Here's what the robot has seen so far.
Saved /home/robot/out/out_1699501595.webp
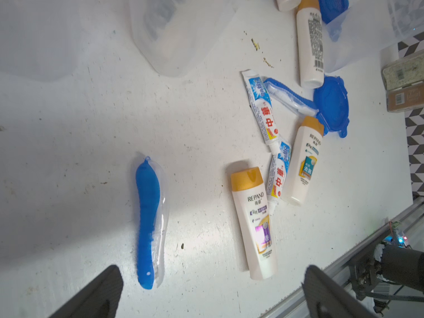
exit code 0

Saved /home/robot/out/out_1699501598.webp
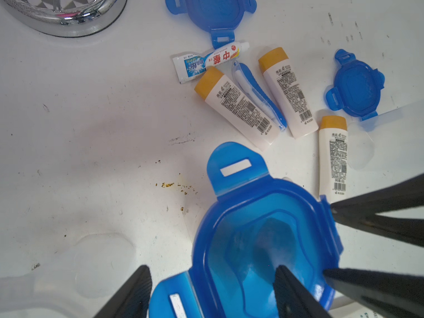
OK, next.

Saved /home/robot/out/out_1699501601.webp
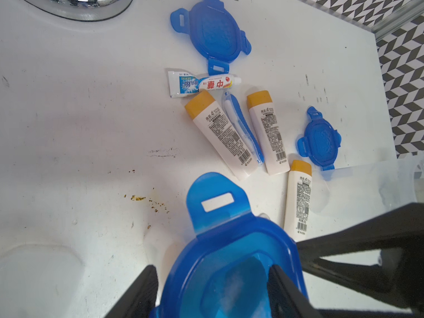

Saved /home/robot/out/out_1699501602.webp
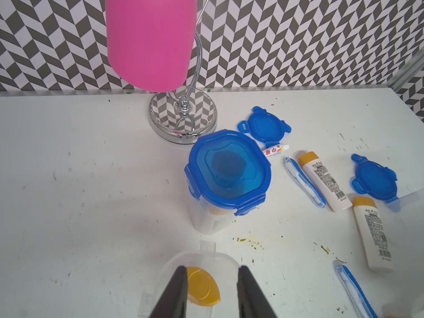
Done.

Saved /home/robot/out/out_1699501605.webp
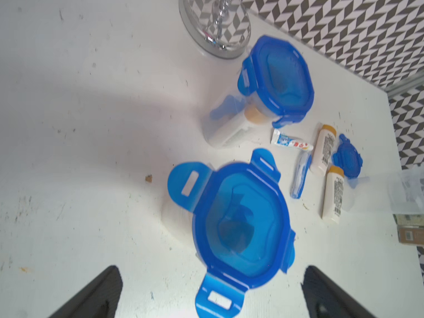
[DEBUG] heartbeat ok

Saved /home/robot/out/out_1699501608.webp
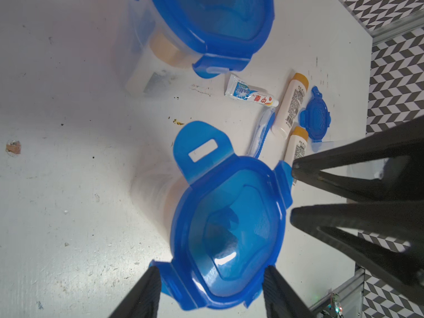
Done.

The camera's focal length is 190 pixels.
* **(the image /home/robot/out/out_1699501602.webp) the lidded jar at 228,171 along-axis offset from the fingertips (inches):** 4.3
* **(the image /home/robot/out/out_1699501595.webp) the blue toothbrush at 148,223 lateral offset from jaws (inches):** left 2.0
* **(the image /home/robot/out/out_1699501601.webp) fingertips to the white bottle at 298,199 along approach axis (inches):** 6.7
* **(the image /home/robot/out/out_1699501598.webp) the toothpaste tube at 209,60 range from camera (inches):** 9.6
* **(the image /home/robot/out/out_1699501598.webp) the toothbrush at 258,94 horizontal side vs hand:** right
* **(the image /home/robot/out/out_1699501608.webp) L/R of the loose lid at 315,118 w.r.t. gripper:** right
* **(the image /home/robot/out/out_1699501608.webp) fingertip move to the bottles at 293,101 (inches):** right 6.3, up 1.3, forward 11.3
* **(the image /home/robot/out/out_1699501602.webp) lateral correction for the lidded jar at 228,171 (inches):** right 1.0
